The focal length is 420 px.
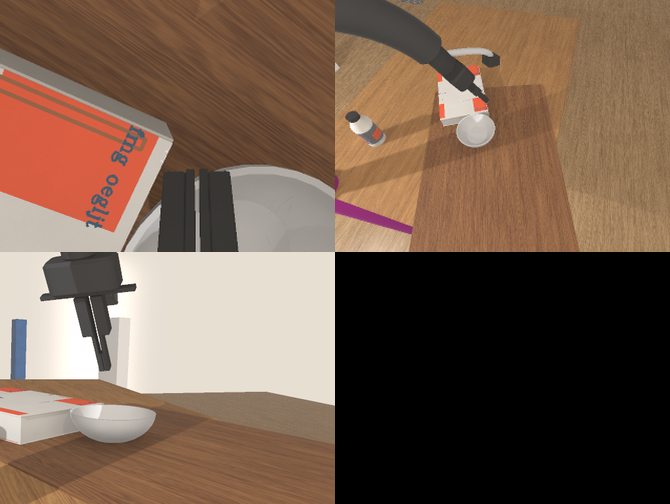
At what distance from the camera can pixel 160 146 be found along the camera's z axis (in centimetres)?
15.3

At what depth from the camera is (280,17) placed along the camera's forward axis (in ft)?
0.598

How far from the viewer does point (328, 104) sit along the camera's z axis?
0.192 metres

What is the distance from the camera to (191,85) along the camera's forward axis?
0.185 m

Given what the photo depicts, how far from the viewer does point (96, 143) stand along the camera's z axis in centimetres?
15.1

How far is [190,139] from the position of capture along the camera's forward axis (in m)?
0.189

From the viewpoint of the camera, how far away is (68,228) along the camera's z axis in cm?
15.6
